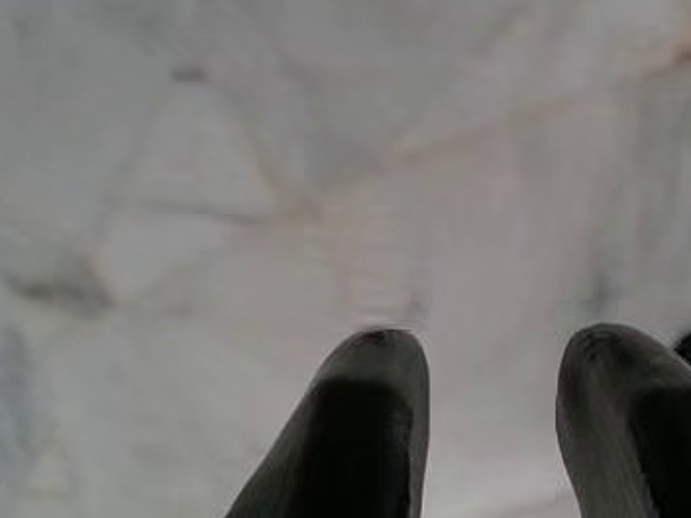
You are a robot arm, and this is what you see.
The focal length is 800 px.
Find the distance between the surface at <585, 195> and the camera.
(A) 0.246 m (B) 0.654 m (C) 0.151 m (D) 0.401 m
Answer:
(B) 0.654 m
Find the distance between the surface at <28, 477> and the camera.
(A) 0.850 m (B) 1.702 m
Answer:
(A) 0.850 m
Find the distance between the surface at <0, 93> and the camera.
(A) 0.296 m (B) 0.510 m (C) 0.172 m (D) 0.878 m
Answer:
(D) 0.878 m
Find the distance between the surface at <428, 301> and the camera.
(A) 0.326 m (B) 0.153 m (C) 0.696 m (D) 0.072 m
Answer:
(C) 0.696 m
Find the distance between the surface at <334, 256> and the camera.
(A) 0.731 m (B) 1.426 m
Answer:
(A) 0.731 m
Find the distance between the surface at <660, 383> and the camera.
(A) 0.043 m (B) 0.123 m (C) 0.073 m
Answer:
(C) 0.073 m
